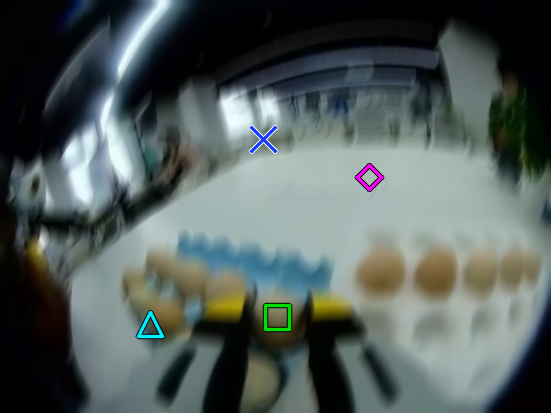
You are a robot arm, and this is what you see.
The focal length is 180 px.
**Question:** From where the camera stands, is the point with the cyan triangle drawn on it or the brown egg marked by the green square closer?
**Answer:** In the depth comparison of the point with the cyan triangle drawn on it and the brown egg marked by the green square, the closer one is the brown egg marked by the green square.

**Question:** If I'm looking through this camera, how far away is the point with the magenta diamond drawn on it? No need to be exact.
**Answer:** In this image, the depth of the point with the magenta diamond drawn on it is roughly 38 centimetres.

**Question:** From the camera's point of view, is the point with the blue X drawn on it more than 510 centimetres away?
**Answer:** No

